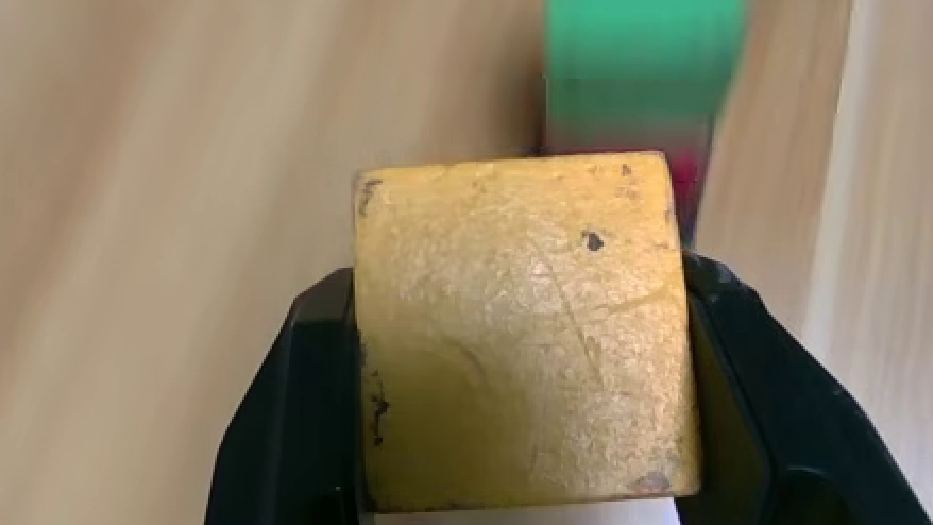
What does the yellow block at column 530, row 336 measure across?
a: 87 millimetres b: 39 millimetres c: 59 millimetres

b

How far away from the viewer does the yellow block at column 530, row 336 sit?
a: 51 millimetres b: 101 millimetres c: 202 millimetres

b

